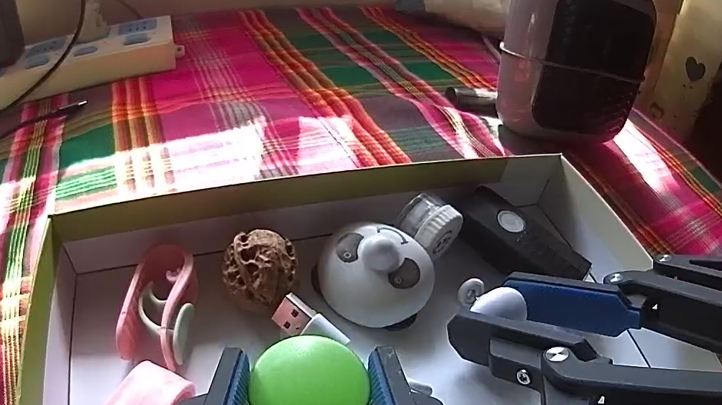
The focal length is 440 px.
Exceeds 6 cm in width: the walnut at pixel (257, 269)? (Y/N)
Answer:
N
